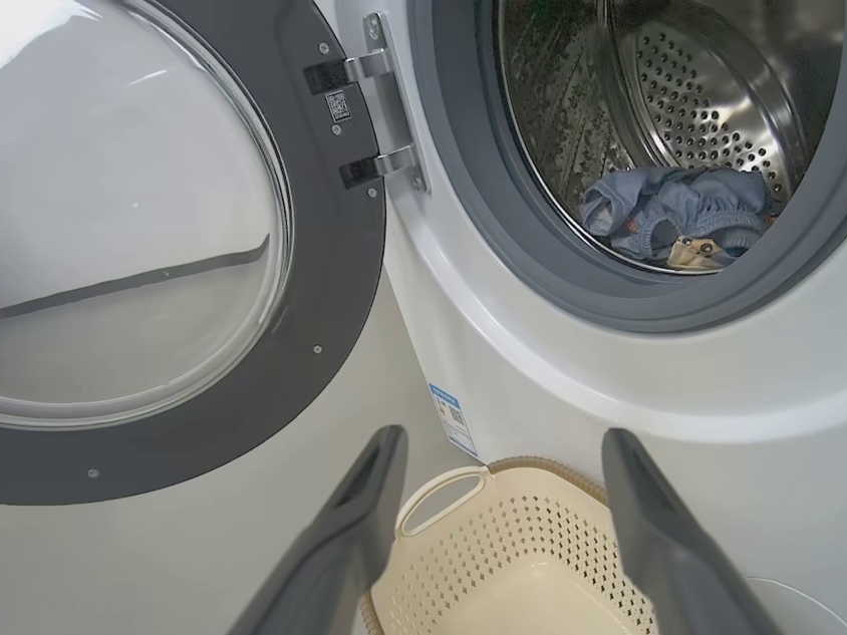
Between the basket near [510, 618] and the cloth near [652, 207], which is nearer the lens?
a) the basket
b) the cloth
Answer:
b
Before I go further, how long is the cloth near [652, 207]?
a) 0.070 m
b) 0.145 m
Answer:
b
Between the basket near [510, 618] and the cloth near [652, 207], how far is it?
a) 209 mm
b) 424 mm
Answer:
b
